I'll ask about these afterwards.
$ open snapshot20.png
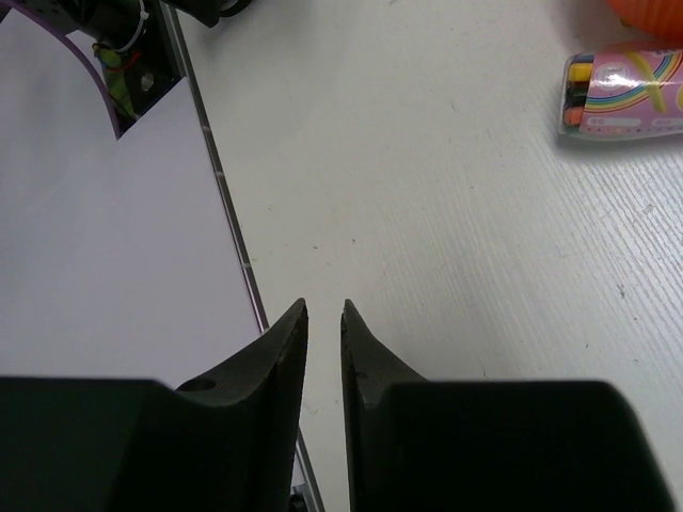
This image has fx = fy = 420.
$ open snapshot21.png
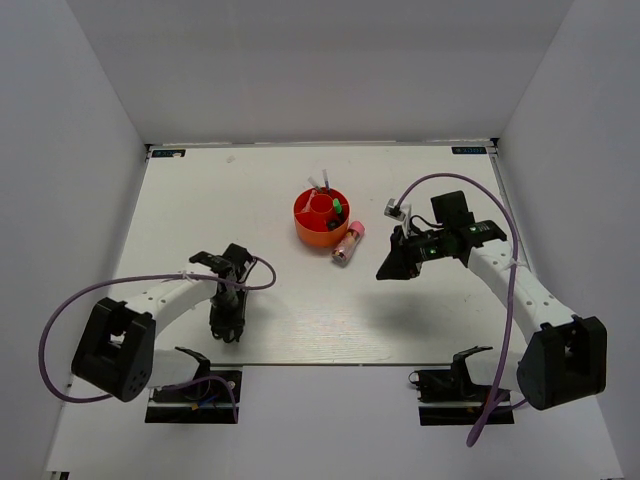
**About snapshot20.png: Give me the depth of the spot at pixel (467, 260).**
0.281 meters

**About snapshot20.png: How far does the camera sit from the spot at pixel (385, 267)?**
0.310 meters

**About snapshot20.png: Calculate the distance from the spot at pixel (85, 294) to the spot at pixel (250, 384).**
0.511 meters

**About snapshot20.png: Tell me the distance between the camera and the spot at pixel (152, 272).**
0.437 meters

